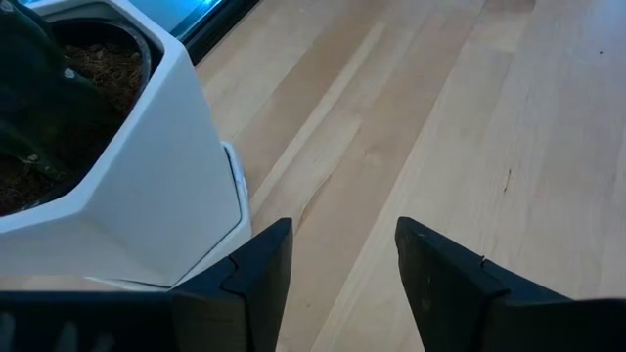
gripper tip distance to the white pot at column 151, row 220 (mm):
86
